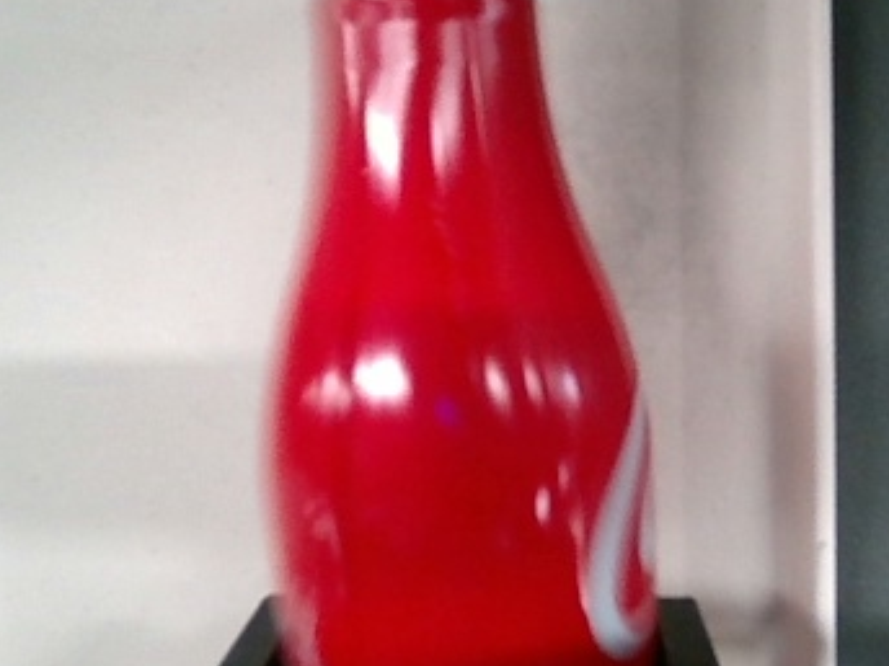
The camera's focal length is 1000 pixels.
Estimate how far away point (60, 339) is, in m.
0.202
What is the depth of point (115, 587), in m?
0.200
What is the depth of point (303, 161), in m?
0.194
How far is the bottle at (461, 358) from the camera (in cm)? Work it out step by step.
Physical size ≈ 4.5 cm
Edge pixels: (278, 367), (632, 350)
Apparent size = √((632 - 278)² + (367 - 350)²) = 354 px
Distance = focal length · physical size / apparent size = 1000 · 4.5 / 354 = 12.7 cm
